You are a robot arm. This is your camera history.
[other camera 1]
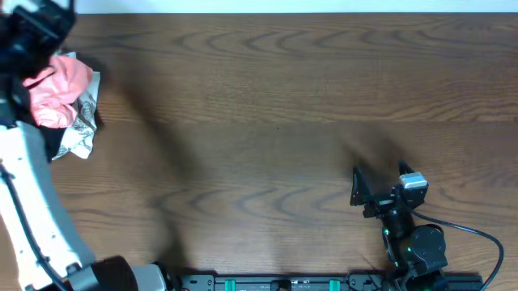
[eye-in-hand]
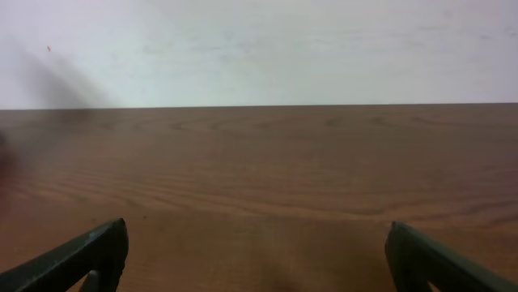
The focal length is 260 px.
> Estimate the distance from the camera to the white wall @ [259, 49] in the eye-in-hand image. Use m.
0.562
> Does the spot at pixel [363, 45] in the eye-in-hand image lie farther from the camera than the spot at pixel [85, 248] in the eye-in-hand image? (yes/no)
Yes
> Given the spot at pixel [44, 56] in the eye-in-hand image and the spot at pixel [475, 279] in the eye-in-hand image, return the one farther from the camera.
spot at pixel [44, 56] in the eye-in-hand image
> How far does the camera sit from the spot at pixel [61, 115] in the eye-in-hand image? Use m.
0.708
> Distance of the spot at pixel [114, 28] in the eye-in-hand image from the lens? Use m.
0.605
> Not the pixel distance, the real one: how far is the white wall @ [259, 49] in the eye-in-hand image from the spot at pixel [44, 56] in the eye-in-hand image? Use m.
0.579
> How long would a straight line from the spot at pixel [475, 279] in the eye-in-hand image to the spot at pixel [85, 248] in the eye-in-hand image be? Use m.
0.098
